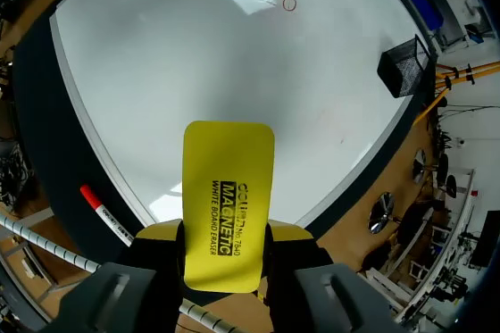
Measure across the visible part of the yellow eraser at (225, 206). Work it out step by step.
Physical size ≈ 4.5 cm
Opposite edges: (181, 204), (269, 209)
Apparent size = √((269 − 181)² + (209 − 204)²) = 88 px
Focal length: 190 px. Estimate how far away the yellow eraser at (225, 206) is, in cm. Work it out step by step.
Depth = focal length × physical size / apparent size = 190 × 4.5 / 88 = 9.7 cm
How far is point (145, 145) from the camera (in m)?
0.209
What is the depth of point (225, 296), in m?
0.225
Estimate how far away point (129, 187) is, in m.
0.207
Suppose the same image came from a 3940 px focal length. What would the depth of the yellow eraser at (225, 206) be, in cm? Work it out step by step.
Depth = focal length × physical size / apparent size = 3940 × 4.5 / 88 = 201.5 cm
